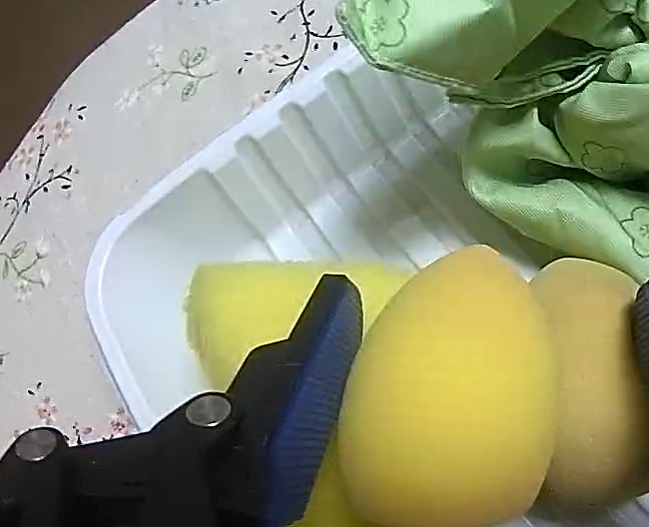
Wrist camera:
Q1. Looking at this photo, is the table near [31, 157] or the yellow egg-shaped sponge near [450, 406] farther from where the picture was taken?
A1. The table.

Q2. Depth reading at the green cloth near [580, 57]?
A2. 12.4 centimetres.

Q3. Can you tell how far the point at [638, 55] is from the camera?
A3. 11.7 centimetres.

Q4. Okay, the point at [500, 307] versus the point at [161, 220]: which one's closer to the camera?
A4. The point at [500, 307].

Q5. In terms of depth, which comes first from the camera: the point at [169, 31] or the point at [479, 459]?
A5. The point at [479, 459].

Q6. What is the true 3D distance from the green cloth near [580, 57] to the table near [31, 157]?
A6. 20.8 centimetres.

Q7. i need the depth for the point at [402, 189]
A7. 17.8 centimetres.

